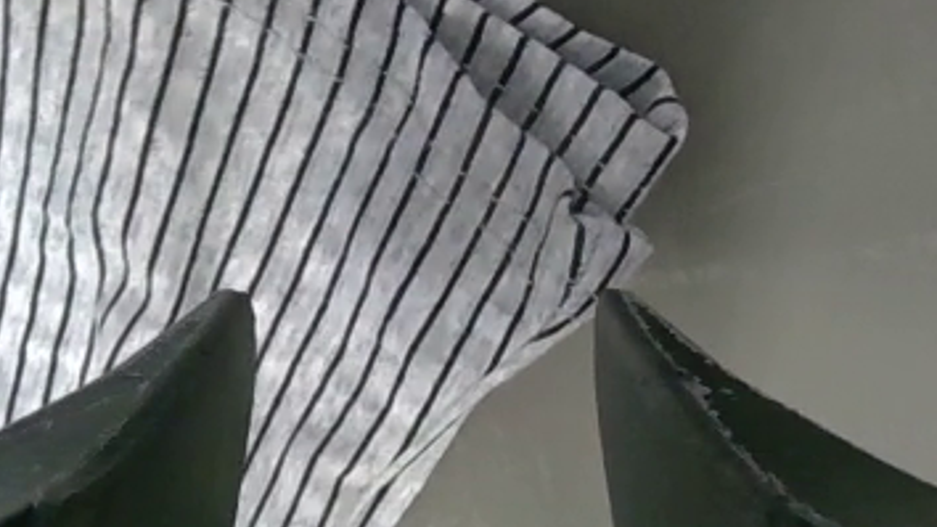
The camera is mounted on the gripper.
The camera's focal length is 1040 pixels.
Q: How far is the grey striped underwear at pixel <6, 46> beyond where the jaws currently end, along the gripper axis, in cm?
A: Around 4.7 centimetres
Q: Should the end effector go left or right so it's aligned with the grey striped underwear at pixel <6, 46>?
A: Left
